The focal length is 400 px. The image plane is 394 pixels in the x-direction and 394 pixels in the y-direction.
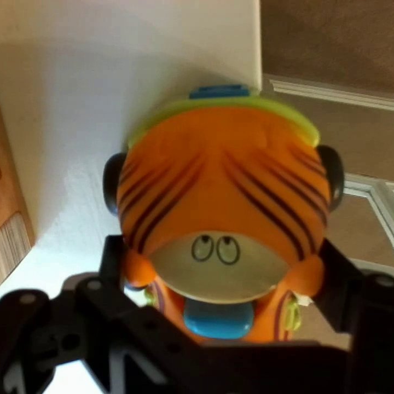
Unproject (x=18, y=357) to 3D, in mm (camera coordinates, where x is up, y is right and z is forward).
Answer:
(-37, -40, 86)

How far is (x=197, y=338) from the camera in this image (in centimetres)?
16.7

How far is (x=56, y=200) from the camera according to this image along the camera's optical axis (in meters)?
0.20

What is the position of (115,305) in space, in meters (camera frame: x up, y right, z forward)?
(-0.029, -0.022, 0.106)

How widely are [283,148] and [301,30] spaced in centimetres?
111.6

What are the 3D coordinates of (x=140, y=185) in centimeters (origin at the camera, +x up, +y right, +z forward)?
(0.4, -2.0, 14.3)

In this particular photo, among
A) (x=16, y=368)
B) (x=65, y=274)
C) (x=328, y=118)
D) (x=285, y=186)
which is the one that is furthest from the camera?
(x=328, y=118)

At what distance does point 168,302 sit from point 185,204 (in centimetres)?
5.0

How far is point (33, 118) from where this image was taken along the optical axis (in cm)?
18.3

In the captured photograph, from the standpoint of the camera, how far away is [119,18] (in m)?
0.16

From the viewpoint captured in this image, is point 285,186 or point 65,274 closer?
point 285,186

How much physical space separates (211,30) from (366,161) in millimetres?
935

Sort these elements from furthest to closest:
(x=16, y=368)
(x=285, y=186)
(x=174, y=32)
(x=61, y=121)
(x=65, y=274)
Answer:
(x=65, y=274), (x=61, y=121), (x=174, y=32), (x=285, y=186), (x=16, y=368)

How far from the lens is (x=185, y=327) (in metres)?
0.17

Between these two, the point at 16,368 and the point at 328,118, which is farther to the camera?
the point at 328,118

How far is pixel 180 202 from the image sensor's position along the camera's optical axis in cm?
13.8

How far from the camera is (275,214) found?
137 mm

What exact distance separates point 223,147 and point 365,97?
1030 millimetres

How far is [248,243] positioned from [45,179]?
4.56 inches

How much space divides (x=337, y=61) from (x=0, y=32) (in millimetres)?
1144

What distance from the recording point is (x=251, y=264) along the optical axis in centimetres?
13.7

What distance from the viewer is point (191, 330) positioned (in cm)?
16.5

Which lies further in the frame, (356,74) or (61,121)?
(356,74)
